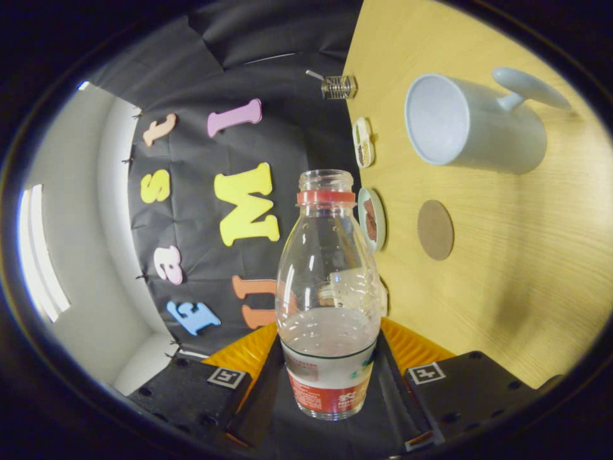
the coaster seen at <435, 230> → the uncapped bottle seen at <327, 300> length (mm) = 259
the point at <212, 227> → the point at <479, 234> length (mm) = 974
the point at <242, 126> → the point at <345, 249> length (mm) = 953
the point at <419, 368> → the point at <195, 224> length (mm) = 1059
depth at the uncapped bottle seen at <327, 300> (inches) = 4
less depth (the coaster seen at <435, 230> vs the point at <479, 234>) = point at <479, 234>
